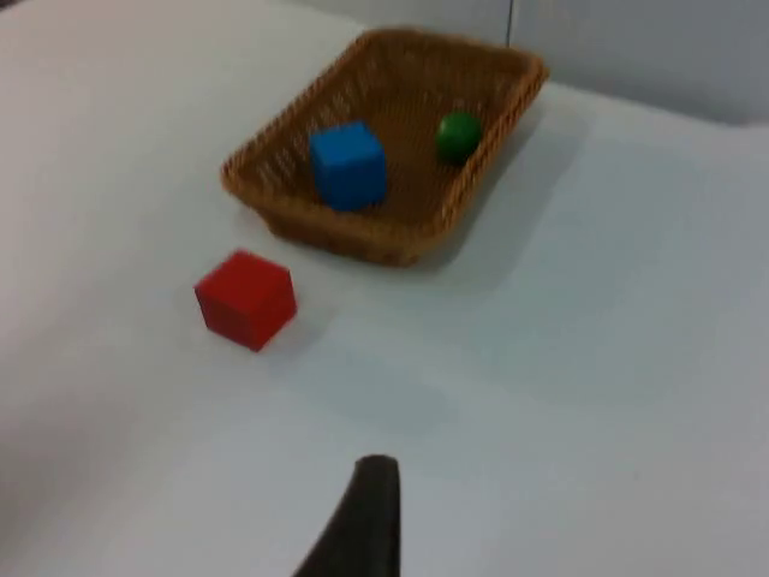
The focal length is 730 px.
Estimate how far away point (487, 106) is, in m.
0.715
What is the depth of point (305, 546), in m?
0.422
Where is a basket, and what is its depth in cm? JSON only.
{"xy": [399, 78], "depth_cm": 74.1}
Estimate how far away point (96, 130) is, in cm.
73.7
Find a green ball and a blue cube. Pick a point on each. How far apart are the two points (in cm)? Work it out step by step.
Green ball: pixel (460, 131), depth ~ 62.7 cm
Blue cube: pixel (349, 155), depth ~ 57.5 cm
Gap across the image ~ 9.8 cm
Depth gap = 62.7 - 57.5 = 5.2 cm
Total distance = sqrt(gap across the image**2 + depth gap**2) = sqrt(9.8**2 + 5.2**2) = 11.1 cm
